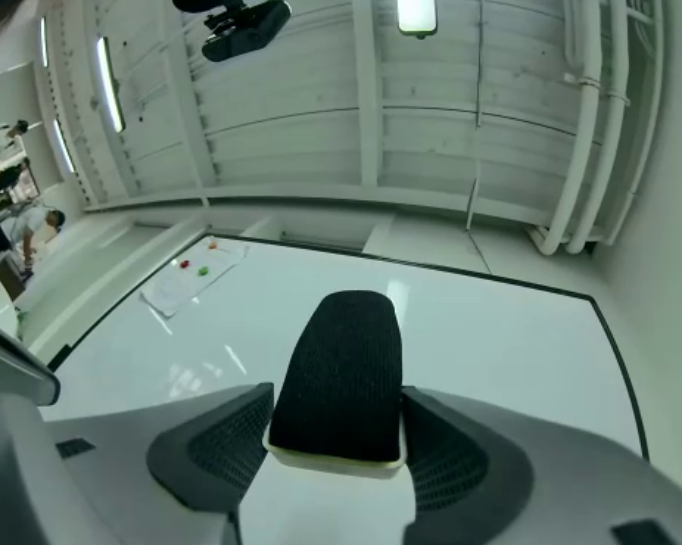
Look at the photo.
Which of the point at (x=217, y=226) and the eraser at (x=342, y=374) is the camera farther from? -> The point at (x=217, y=226)
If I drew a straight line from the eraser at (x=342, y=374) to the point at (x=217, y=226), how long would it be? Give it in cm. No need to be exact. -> 232 centimeters
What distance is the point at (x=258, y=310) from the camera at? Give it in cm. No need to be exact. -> 43 centimeters
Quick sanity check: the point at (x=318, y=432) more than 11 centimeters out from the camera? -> No
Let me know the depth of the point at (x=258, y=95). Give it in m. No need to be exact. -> 1.42 meters
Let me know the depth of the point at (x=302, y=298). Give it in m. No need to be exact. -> 0.45 meters
